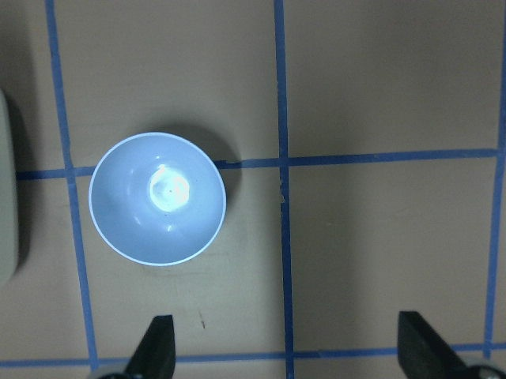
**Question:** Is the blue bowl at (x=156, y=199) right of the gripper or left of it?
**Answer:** From the hand's current position, the blue bowl at (x=156, y=199) is to the left.

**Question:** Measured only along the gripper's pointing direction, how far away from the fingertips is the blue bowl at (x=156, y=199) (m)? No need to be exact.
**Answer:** Looking down the gripper's axis, the fingertips are behind the blue bowl at (x=156, y=199) by 0.26 meters.

